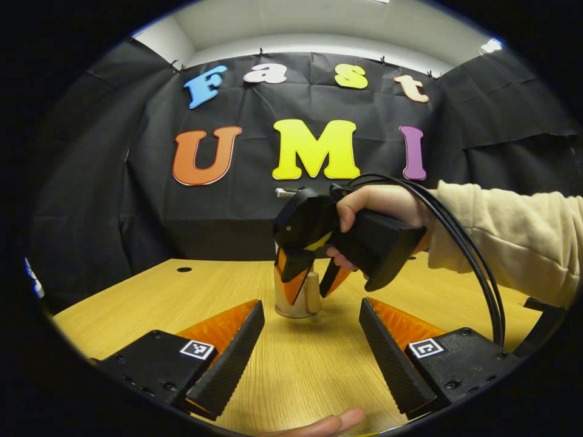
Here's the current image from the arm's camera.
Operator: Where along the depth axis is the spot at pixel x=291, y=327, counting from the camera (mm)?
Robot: 261 mm
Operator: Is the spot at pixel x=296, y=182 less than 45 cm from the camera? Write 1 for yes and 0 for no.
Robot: 0
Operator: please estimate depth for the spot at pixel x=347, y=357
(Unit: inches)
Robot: 6.8 in
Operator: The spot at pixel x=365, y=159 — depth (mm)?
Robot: 726 mm
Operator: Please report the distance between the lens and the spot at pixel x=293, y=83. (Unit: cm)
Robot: 72.0 cm
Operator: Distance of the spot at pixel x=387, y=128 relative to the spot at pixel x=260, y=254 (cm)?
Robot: 83.5 cm
